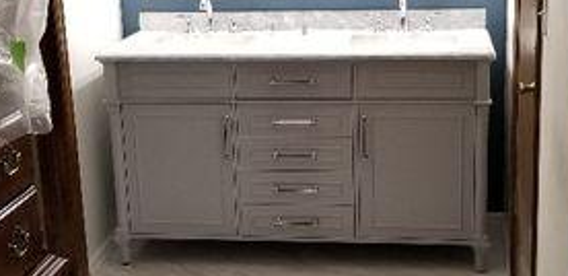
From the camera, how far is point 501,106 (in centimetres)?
378

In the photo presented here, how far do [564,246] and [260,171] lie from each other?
1.83 metres

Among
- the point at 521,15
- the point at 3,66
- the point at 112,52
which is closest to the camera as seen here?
the point at 3,66

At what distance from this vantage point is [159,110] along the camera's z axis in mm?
3466

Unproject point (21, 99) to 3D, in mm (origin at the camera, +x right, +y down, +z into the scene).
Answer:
(-443, -65, 1618)

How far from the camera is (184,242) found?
384 cm

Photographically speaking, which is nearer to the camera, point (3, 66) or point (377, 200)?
point (3, 66)

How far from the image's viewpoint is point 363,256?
365cm

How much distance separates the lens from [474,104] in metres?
3.31

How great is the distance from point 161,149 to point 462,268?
3.90ft

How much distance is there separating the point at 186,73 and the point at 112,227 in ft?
2.58

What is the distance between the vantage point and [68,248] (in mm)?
3436

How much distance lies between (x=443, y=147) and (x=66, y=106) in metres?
1.33

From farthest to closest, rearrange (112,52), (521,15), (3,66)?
(112,52) > (521,15) > (3,66)

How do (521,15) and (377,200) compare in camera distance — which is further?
(377,200)

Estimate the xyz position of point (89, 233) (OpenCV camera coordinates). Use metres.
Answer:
(-0.72, 0.36, 3.58)

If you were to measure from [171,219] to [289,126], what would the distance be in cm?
58

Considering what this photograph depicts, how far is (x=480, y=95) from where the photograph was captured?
10.8ft

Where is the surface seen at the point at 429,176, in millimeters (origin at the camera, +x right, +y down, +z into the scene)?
(521, 136, 3402)

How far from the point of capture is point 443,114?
131 inches

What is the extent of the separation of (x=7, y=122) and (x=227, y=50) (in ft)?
6.10

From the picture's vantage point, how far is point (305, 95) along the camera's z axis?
3389 millimetres

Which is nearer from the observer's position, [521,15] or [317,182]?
[521,15]
